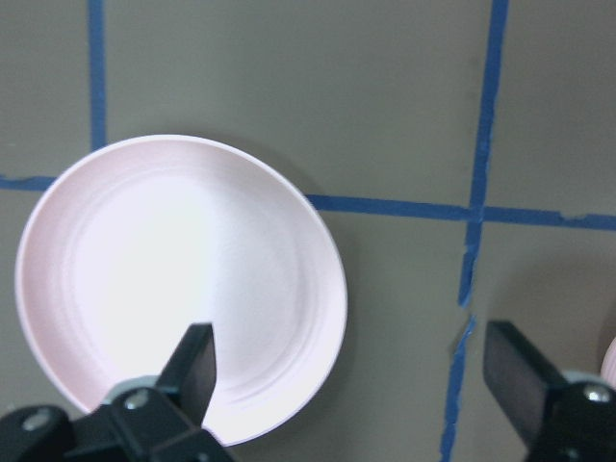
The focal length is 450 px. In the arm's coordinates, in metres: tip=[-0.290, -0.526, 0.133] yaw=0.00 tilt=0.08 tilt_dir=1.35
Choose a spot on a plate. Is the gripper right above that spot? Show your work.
Plate: pixel (164, 233)
Spot straight below the gripper: (336, 269)
Error right in the image ≈ -0.108 m
Error up in the image ≈ 0.021 m
Image right, in the arm's axes = (cos(yaw), sin(yaw)) = (cos(0.00), sin(0.00)) = (1.000, 0.000)
Image up, in the arm's axes = (-sin(yaw), cos(yaw)) = (0.000, 1.000)
Move = error right × image right + error up × image up = -0.108 × (1.000, 0.000) + 0.021 × (0.000, 1.000) = (-0.108, 0.021) m
Target = tip + move = (-0.290, -0.526) + (-0.108, 0.021) = (-0.398, -0.505) m
Distance to move = √((-0.108)² + 0.021²) = 0.110 m
Lined up (within 0.02 m)? 0.110 ≥ 0.02, so no
